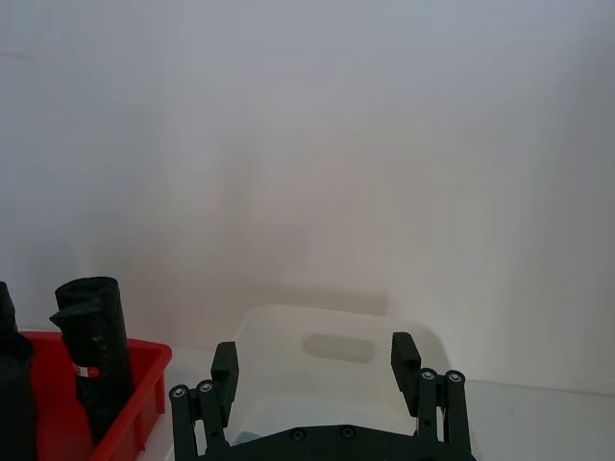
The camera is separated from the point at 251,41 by 0.39 m.
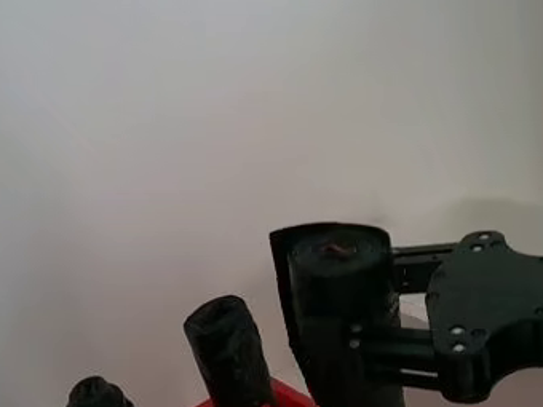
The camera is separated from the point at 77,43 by 0.48 m.
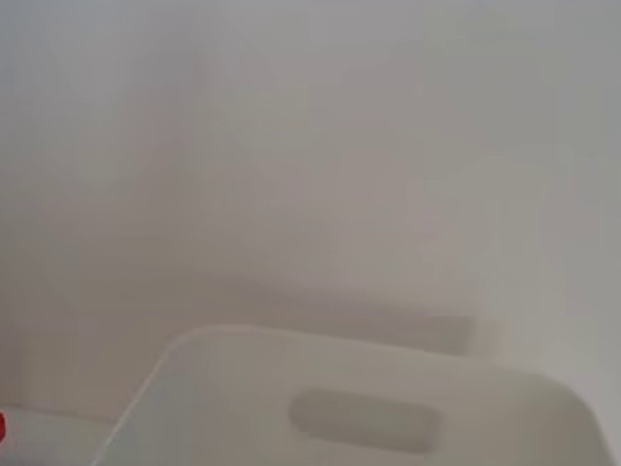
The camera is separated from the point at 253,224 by 0.40 m.
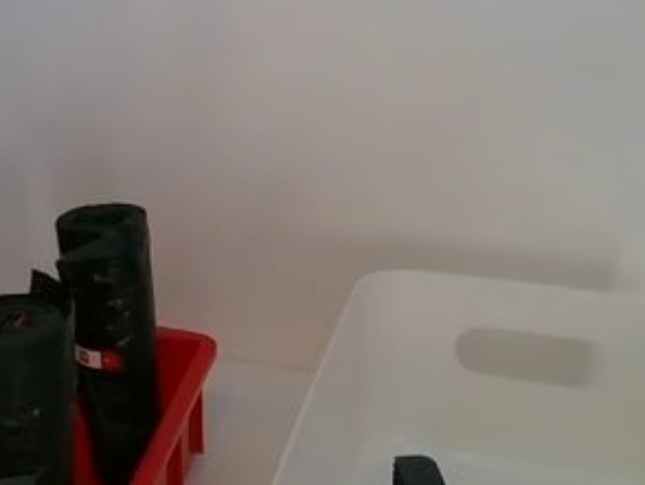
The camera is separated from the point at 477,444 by 0.53 m.
